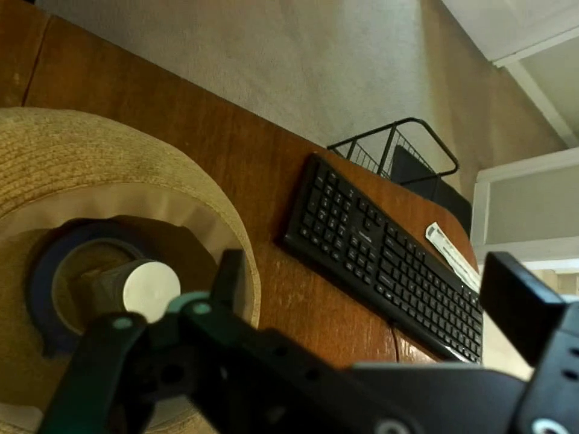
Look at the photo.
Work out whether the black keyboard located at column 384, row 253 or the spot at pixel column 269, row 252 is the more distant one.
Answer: the black keyboard located at column 384, row 253
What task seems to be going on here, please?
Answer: The gripper seems to be picking up or placing items in the woven straw hat or basket, though a single photo can't confirm which.
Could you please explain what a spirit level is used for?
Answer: A spirit level is used to check whether a surface is perfectly horizontal or vertical.
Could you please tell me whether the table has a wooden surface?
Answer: Yes, the table has a brown wooden surface.
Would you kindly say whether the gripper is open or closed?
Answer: The gripper is open, with its dark fingers spread wide apart.
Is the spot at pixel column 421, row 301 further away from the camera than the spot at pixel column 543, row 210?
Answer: no
